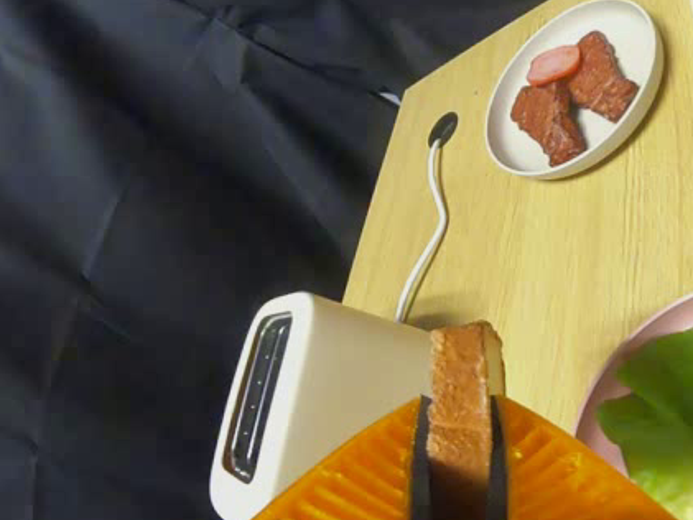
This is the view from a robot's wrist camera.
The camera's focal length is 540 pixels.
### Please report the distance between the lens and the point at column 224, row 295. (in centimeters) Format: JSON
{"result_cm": 98.6}

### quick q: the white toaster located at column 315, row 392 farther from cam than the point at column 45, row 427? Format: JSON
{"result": false}

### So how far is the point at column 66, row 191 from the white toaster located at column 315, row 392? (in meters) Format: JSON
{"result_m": 0.754}

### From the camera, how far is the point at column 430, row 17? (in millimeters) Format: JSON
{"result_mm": 858}

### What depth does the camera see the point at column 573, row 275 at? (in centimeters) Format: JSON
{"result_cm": 38.0}

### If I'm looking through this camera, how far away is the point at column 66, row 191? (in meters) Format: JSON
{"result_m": 0.879}

